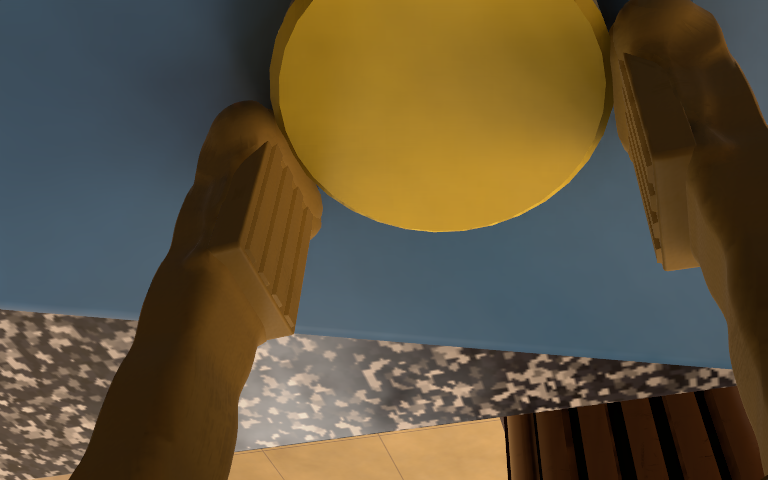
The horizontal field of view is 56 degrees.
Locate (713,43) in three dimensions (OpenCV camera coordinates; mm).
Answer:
(49, -29, 106)

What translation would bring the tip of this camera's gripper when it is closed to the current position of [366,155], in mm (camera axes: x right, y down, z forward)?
(-16, 6, -1)

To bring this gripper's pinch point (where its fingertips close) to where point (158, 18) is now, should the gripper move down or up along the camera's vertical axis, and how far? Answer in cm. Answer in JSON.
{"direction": "up", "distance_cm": 2.0}

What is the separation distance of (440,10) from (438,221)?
0.141 ft

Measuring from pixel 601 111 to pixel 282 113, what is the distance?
0.055m

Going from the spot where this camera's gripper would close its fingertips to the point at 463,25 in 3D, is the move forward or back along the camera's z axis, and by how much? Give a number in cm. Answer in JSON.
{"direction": "back", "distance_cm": 1.9}

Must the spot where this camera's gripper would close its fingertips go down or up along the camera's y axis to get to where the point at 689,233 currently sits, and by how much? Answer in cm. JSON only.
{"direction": "down", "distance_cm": 2.1}

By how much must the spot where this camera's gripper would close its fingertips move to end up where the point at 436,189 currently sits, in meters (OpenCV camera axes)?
(-0.002, 0.012, 0.003)

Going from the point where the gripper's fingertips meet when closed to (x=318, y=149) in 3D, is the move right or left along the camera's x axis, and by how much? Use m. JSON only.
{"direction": "left", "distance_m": 0.024}

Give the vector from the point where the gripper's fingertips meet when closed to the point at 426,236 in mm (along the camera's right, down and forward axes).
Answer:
(-3, 21, 29)

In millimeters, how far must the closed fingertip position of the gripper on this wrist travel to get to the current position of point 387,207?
20

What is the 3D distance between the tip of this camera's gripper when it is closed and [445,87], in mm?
13

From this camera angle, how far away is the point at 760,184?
0.275 ft

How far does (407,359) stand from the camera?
0.777ft

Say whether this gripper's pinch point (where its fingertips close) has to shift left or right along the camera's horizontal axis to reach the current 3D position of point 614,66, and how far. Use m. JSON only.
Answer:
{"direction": "right", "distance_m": 0.025}

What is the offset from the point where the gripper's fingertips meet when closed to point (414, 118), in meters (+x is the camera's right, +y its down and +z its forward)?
(-0.007, 0.000, -0.007)

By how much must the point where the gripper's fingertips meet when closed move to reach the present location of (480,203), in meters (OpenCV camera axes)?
(0.006, 0.014, 0.004)

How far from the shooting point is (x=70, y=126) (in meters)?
0.150

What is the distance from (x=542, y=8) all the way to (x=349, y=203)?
0.168 feet

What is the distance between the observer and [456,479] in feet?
6.438
